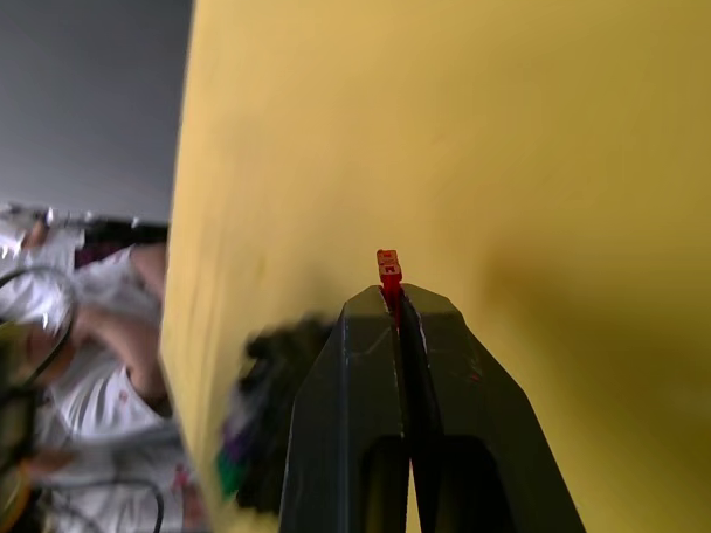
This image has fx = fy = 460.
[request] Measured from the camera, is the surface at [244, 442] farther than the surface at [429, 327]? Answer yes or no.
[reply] yes
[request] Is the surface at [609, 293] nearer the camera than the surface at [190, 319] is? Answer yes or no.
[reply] yes
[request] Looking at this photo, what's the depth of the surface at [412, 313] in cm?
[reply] 8.5 cm
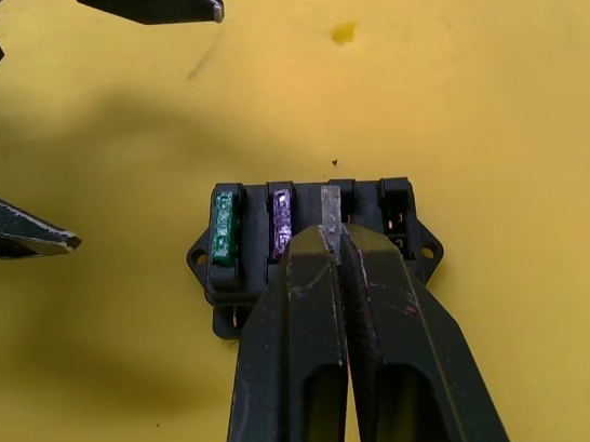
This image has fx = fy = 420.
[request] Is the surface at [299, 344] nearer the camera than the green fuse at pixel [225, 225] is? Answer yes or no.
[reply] yes
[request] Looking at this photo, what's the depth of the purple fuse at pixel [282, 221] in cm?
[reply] 12.7 cm
